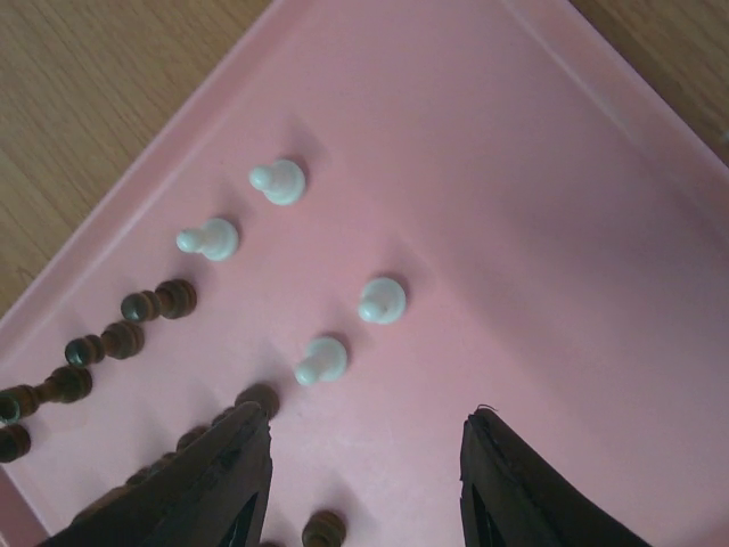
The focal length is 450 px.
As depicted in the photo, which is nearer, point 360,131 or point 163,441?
point 360,131

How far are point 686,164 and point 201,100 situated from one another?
153 mm

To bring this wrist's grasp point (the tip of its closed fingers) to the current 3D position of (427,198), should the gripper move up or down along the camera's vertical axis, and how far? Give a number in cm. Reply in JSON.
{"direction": "up", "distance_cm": 5.8}

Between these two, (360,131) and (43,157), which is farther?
(43,157)

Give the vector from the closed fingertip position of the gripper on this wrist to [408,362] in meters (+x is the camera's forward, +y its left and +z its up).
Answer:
(0.060, -0.014, 0.002)

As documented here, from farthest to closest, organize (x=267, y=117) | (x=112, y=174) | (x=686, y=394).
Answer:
(x=112, y=174)
(x=267, y=117)
(x=686, y=394)

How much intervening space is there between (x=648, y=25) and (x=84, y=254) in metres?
0.215

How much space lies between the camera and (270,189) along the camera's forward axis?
0.470ft

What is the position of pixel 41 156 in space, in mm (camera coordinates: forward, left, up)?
(192, 141, 51)

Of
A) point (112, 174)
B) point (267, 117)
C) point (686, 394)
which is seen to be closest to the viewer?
point (686, 394)

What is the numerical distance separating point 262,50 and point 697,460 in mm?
192

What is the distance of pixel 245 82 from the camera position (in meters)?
0.158

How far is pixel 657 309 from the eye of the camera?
0.439 feet

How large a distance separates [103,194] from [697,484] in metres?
0.239

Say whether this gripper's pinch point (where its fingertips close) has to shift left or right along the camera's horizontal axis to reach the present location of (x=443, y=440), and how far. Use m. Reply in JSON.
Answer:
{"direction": "right", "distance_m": 0.026}

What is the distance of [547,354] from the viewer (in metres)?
0.143

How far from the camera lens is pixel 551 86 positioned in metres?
0.136

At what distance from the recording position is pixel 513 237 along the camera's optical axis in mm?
143

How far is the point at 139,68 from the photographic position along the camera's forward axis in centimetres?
17.6

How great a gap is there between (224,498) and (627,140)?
0.139m

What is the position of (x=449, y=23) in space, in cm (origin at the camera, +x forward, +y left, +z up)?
(14.2, -2.7, 8.0)

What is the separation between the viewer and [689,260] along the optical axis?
130mm

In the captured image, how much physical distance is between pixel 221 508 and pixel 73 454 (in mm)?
181

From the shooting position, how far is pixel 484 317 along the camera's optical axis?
0.148 meters

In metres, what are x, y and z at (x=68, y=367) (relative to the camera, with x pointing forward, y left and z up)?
(0.189, 0.127, -0.040)

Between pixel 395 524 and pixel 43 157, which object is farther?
pixel 43 157

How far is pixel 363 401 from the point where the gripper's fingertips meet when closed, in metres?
0.067
